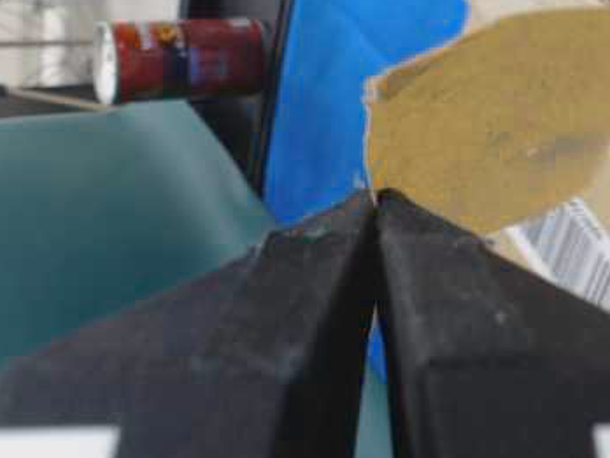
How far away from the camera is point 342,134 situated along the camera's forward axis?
15.15 inches

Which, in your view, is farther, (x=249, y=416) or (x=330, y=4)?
(x=330, y=4)

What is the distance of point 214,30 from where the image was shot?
437 mm

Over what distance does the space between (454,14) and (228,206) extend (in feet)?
0.547

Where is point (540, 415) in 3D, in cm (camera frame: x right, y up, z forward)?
(1.4, -1.1, 6.8)

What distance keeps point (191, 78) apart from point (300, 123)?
5.2 centimetres

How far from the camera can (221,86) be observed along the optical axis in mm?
441

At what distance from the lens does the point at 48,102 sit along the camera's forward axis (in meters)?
1.580

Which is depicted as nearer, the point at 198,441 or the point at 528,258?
the point at 198,441

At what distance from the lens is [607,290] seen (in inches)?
6.44

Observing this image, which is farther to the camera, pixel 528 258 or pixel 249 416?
pixel 528 258

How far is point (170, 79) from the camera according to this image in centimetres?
43.2

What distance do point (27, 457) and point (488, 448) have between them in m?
0.026

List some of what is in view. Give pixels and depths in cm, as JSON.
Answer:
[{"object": "red can", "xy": [186, 58], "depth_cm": 43.1}]

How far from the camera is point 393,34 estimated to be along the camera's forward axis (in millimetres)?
337

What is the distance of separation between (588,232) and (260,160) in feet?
0.961

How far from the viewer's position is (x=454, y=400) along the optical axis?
69mm

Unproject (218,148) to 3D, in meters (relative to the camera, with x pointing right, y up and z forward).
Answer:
(-0.037, 0.034, 0.472)
